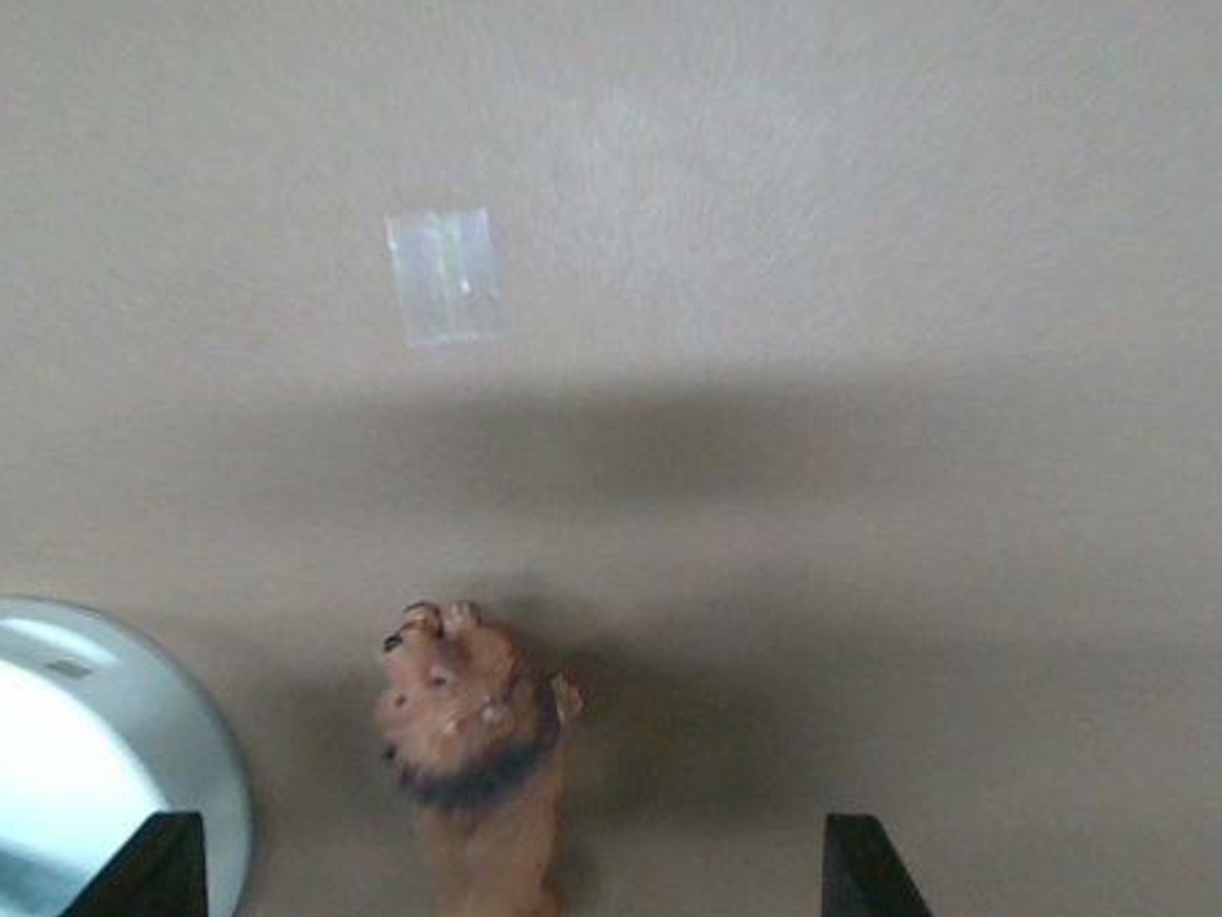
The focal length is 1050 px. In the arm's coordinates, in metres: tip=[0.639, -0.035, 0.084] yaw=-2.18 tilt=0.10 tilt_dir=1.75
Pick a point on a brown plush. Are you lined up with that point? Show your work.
Brown plush: at (471, 720)
Where the gripper would land: (542, 743)
Error right in the image ≈ -0.011 m
Error up in the image ≈ 0.009 m
Image right, in the arm's axes = (cos(yaw), sin(yaw)) = (cos(-2.18), sin(-2.18)) = (-0.572, -0.820)
Image up, in the arm's axes = (-sin(yaw), cos(yaw)) = (0.820, -0.572)
Move = error right * image right + error up * image up = -0.011 * (-0.572, -0.820) + 0.009 * (0.820, -0.572) = (0.014, 0.004) m
Goal = tip + move = (0.639, -0.035) + (0.014, 0.004) = (0.653, -0.031) m
Length of the move = sqrt(0.014^2 + 0.004^2) = 0.015 m
Lined up (within 0.02 m)? 0.015 < 0.02, so yes
